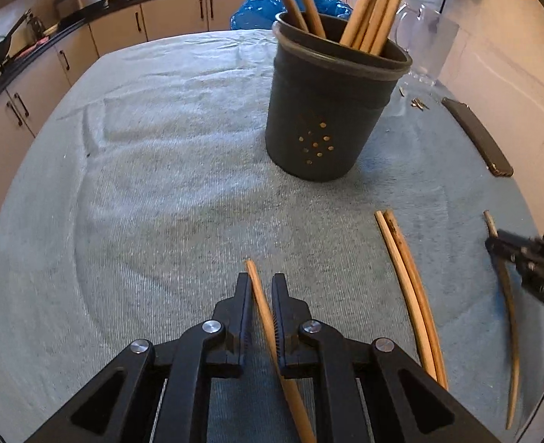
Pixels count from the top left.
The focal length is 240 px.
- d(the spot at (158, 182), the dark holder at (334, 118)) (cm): 12.6
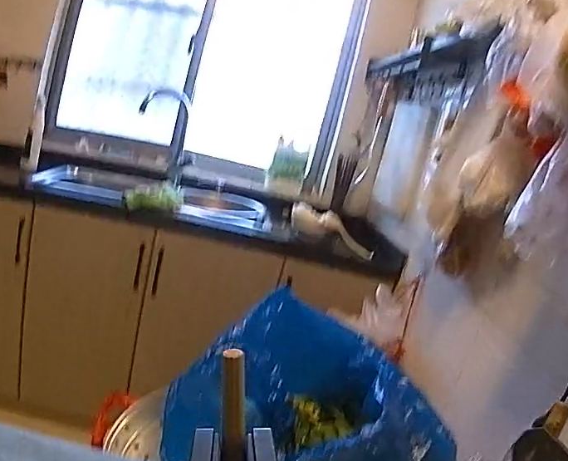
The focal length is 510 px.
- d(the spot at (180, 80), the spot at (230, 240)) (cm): 88.0
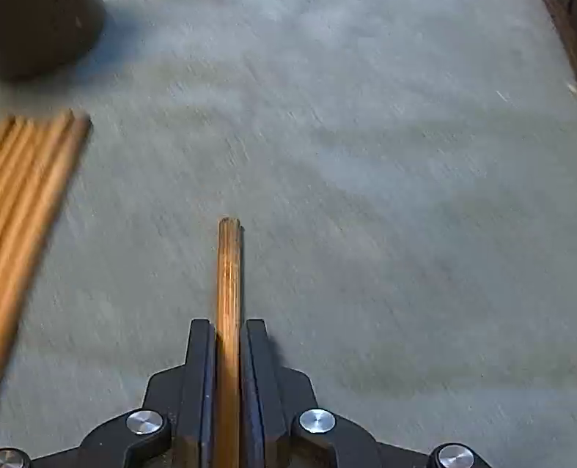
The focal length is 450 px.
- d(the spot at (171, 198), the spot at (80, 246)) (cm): 3.7
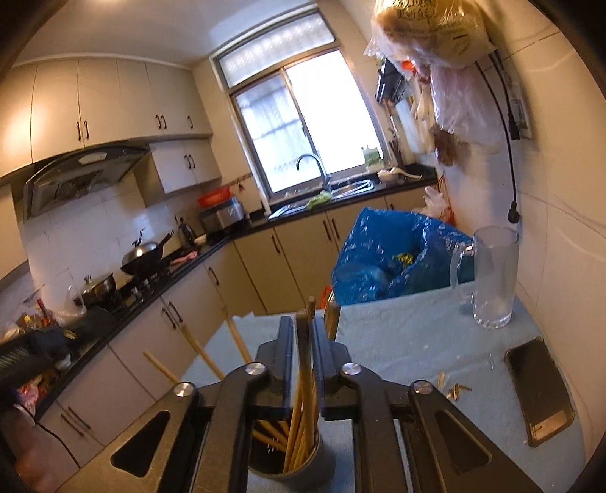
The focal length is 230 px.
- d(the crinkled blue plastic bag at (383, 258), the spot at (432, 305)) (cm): 32.0
